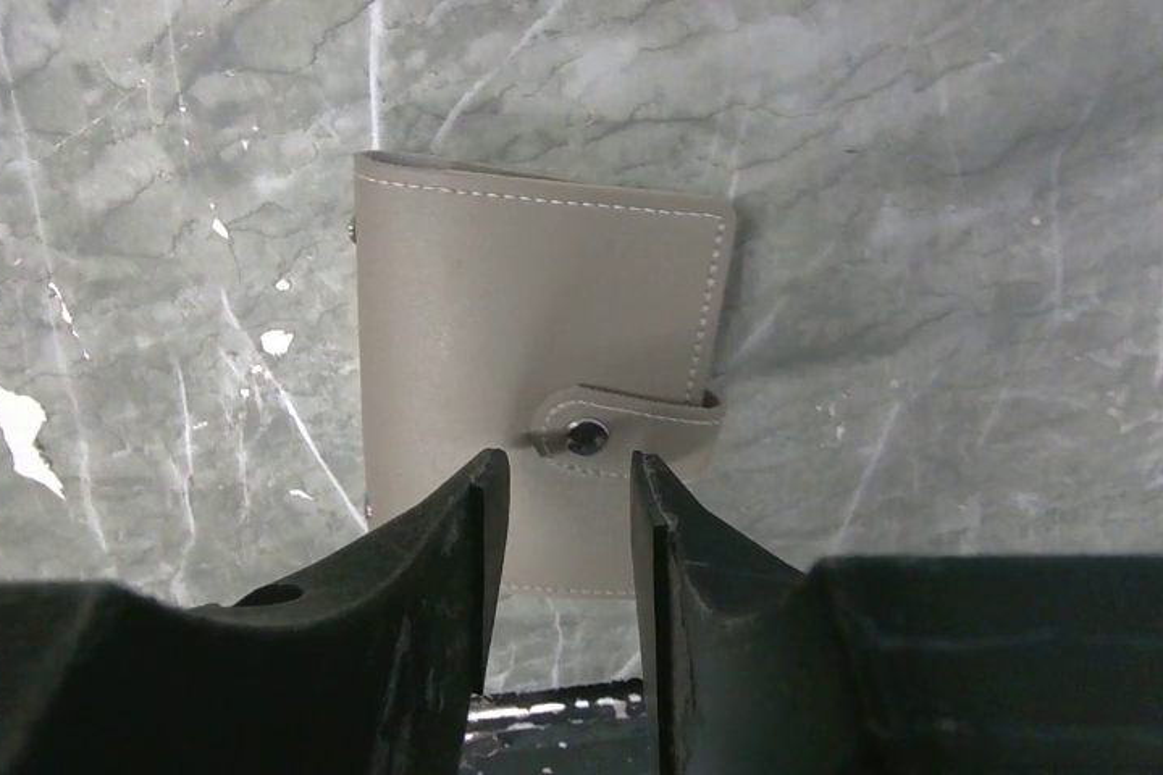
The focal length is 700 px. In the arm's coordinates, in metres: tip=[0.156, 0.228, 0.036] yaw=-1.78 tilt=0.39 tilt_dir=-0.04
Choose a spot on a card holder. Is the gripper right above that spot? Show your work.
Card holder: pixel (541, 281)
Spot straight below the gripper: (578, 423)
Error right in the picture ≈ -0.007 m
Error up in the picture ≈ 0.035 m
Picture right, in the arm's axes = (cos(yaw), sin(yaw)) = (cos(-1.78), sin(-1.78)) = (-0.208, -0.978)
Picture up, in the arm's axes = (-sin(yaw), cos(yaw)) = (0.978, -0.208)
Move = error right * picture right + error up * picture up = -0.007 * (-0.208, -0.978) + 0.035 * (0.978, -0.208) = (0.036, 0.000) m
Target = tip + move = (0.156, 0.228) + (0.036, 0.000) = (0.192, 0.228) m
Distance to move = sqrt(0.036^2 + 0.000^2) = 0.036 m
Lined up (within 0.02 m)? 0.036 >= 0.02, so no
